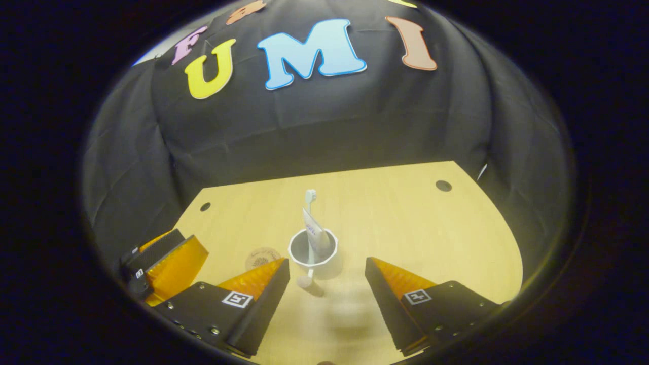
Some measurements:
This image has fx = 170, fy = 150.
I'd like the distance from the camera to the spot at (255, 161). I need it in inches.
Around 26.5 in.
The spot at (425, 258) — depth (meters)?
Somewhere near 0.239 m.
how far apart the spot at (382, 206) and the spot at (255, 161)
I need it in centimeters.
Just about 56.8 cm.
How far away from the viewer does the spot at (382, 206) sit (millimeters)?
It's roughly 387 mm from the lens.
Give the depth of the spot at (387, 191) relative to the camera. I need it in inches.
Somewhere near 16.9 in.
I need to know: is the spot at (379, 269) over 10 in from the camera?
Nope.
